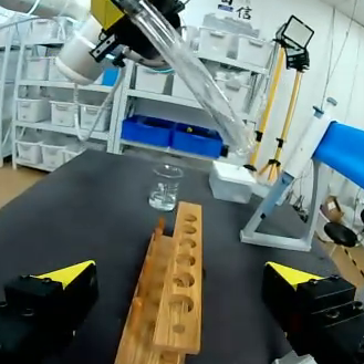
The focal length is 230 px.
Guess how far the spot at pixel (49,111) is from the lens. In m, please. about 2.12 metres
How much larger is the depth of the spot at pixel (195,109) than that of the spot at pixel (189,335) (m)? about 2.21 metres
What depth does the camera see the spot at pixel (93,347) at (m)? about 0.19 metres
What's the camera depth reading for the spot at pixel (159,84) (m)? about 1.81 metres
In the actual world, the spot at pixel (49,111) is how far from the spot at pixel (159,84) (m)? about 1.27 metres
